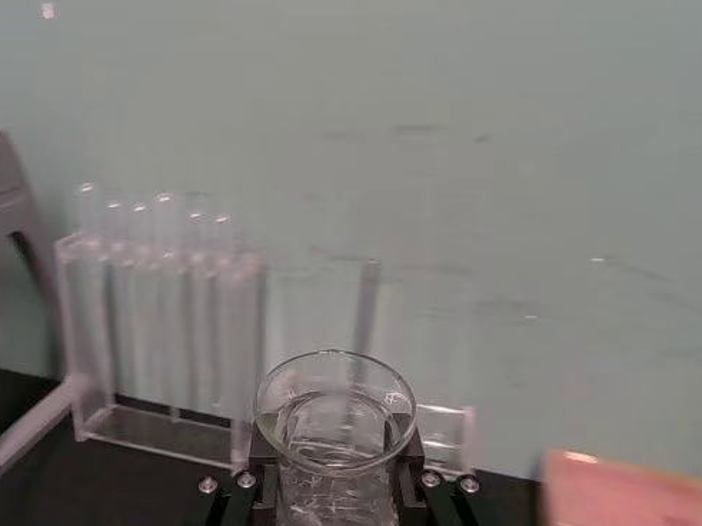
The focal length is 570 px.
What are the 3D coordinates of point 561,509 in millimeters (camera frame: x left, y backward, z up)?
(-142, -393, -168)

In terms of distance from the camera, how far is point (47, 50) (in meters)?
0.446

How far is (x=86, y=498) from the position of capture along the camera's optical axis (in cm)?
41.9

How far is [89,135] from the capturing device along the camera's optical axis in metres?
0.465

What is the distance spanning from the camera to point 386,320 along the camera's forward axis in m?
0.465

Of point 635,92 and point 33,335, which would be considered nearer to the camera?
point 635,92

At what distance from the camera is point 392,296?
45.7 centimetres

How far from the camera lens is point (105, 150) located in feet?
1.531

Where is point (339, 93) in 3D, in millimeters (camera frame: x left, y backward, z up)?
(9, -412, 124)

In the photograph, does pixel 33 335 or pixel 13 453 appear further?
pixel 33 335

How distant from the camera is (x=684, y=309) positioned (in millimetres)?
416

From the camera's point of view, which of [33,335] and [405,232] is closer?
[405,232]

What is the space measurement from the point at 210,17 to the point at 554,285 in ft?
1.062

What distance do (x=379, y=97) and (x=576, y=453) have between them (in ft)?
1.016

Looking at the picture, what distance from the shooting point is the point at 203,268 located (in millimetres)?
421

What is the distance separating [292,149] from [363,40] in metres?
0.095

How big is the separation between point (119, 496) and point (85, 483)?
34mm

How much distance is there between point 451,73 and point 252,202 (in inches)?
7.12

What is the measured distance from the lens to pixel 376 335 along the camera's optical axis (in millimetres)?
471

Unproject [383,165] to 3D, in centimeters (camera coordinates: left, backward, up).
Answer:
(-2.4, -42.3, 7.3)

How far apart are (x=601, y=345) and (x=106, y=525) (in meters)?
0.389
